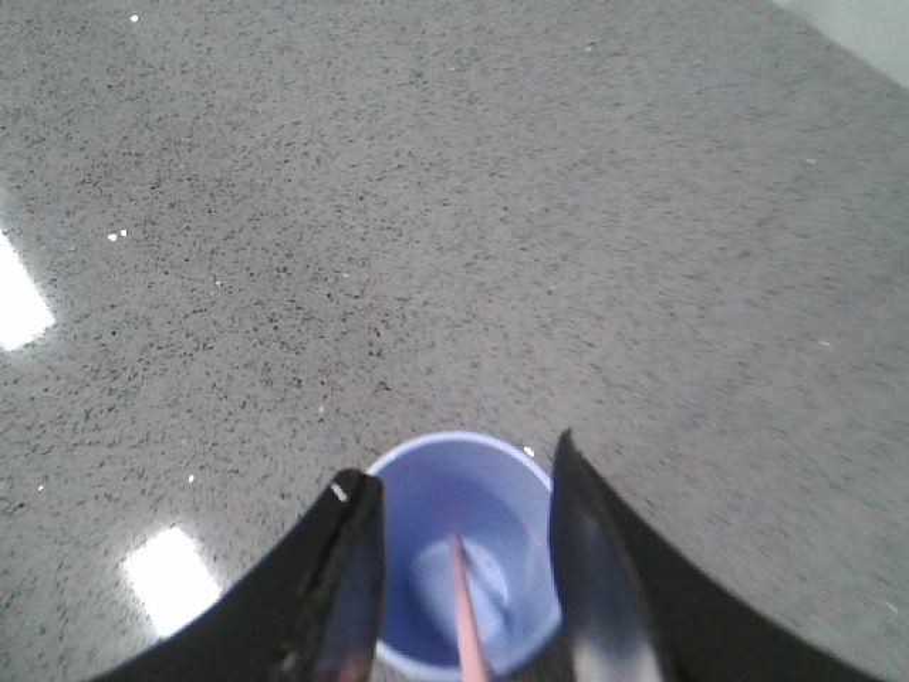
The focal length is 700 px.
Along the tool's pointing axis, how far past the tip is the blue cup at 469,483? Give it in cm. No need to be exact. 14
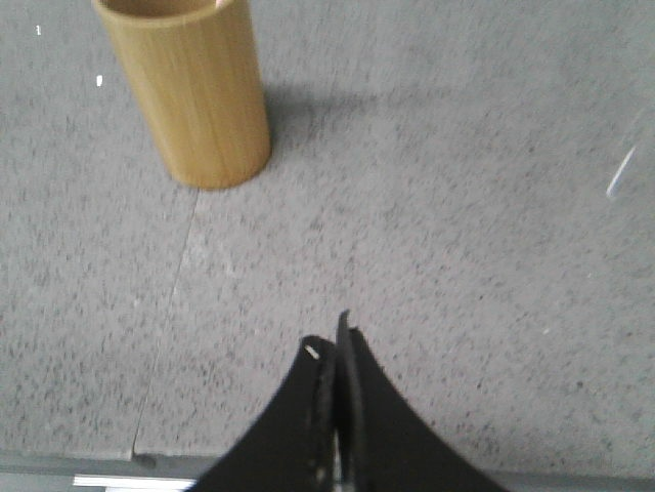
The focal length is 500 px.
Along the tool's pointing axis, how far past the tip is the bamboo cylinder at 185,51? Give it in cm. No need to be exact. 18
